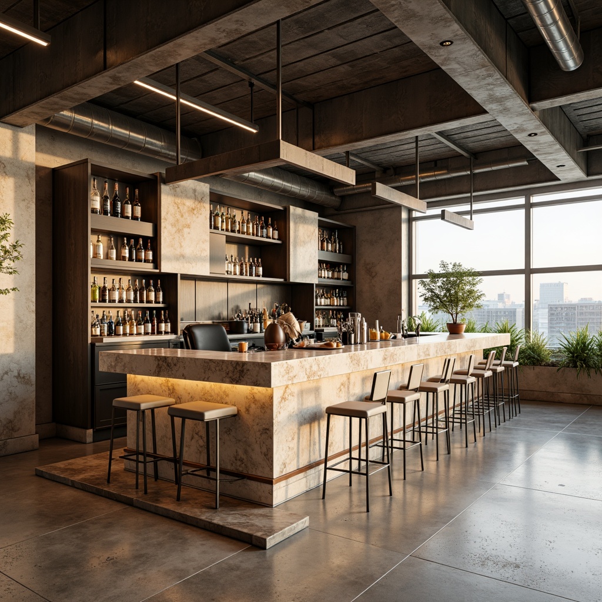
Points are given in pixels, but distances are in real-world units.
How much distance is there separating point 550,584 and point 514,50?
14.2 ft

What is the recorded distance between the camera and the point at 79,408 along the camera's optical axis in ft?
18.7

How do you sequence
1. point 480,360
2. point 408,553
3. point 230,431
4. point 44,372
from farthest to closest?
point 480,360, point 44,372, point 230,431, point 408,553

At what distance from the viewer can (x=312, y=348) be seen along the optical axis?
4656 mm

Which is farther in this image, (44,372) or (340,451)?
(44,372)

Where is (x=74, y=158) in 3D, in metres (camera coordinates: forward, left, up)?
(6.26, 2.68, 1.68)

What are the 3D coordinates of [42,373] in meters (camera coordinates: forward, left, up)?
(5.96, 2.92, -0.81)

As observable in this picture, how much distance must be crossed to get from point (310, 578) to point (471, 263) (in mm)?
7783

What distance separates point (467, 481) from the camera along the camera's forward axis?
4.29 m

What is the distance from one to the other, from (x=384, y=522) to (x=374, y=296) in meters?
6.85

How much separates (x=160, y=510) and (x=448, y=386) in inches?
116

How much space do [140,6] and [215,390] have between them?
9.62 ft

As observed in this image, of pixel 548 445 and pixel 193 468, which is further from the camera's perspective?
pixel 548 445

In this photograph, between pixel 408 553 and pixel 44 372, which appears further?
pixel 44 372

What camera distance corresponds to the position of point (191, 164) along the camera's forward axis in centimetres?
495

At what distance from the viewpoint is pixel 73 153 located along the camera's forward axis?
625cm

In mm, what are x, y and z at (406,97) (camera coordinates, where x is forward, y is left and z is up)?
(5609, -1118, 2152)

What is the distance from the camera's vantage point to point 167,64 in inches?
162

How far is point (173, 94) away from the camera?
15.5 ft

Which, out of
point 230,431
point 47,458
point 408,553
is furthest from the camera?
point 47,458

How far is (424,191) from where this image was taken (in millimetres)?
9562

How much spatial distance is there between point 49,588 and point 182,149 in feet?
17.9

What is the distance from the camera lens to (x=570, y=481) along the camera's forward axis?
4.30 metres
